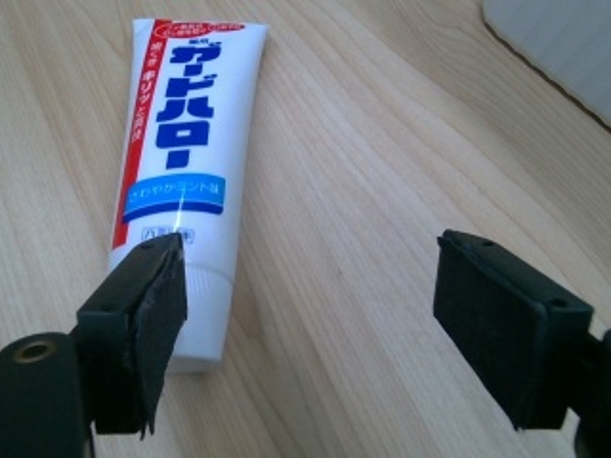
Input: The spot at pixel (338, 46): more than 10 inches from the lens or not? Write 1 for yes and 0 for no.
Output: 0
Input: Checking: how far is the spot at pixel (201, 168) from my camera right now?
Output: 0.132 metres
